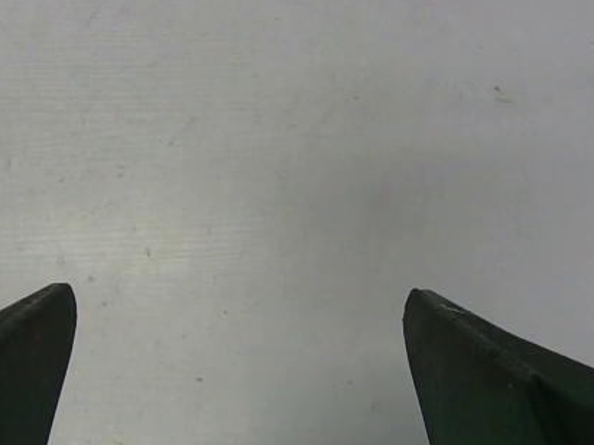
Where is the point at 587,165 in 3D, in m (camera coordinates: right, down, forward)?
(0.175, -0.034, 0.357)

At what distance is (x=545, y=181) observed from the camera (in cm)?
35.4

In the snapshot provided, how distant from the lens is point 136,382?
0.324m

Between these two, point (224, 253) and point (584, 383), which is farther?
point (224, 253)

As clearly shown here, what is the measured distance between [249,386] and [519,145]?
0.714 ft

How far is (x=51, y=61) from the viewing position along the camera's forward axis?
35.3cm

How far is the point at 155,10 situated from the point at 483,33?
20.9 centimetres

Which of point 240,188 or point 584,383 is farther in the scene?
point 240,188

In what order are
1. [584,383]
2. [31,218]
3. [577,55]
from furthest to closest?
1. [577,55]
2. [31,218]
3. [584,383]

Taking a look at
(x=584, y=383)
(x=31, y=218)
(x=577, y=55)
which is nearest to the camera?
(x=584, y=383)

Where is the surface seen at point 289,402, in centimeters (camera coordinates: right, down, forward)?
(-0.4, 10.3, 32.6)

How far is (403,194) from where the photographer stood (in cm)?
34.9

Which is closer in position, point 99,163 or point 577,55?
point 99,163

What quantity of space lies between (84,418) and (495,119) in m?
0.304

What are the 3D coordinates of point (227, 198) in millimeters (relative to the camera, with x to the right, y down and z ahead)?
(-42, -14, 344)

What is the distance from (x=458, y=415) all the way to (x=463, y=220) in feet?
0.809

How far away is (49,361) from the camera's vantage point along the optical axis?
12.5 centimetres

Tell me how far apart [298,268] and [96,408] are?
143 millimetres

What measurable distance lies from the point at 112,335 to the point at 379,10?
26.1cm

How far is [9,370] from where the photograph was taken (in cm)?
10.3

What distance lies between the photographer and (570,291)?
0.344 m

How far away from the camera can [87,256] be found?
1.094ft

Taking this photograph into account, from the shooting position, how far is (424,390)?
13.5 centimetres
